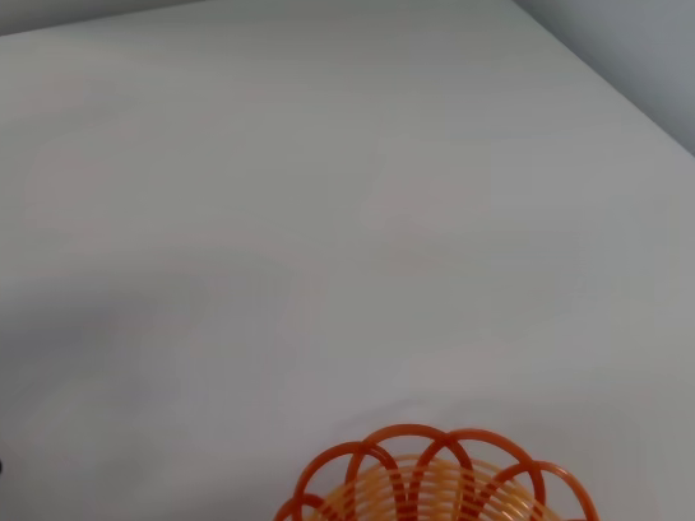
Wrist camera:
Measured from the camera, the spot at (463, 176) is 45.3 centimeters away.
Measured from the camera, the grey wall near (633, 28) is 50.5 centimeters away.
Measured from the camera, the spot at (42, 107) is 50.7 centimeters away.
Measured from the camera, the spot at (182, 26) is 58.9 centimeters away.
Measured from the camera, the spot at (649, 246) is 40.9 centimeters away.
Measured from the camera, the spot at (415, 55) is 55.4 centimeters away.
